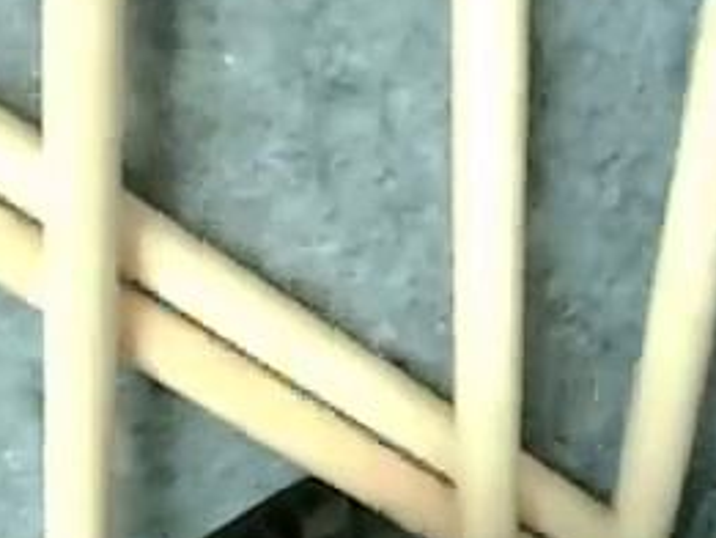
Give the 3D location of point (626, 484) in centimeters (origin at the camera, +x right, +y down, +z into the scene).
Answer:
(2.4, 1.9, 10.8)

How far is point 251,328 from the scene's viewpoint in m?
0.104

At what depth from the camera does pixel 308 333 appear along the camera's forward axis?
10.4cm

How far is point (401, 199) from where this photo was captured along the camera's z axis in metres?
0.102

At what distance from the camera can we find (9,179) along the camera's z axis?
98 millimetres

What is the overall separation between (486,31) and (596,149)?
1.5 cm

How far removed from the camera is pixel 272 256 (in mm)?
106

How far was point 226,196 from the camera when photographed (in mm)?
103

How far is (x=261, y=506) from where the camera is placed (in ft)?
0.360

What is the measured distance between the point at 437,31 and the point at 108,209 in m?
0.029

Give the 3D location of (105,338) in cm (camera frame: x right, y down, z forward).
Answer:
(-2.1, 0.6, 10.2)

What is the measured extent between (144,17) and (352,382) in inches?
1.34

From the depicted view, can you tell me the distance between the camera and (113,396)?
107 mm

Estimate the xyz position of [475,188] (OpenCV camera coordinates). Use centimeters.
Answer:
(0.9, -0.6, 9.5)

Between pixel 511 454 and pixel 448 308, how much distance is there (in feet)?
0.045

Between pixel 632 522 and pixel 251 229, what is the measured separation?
1.67 inches

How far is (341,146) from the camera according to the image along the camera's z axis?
0.101m
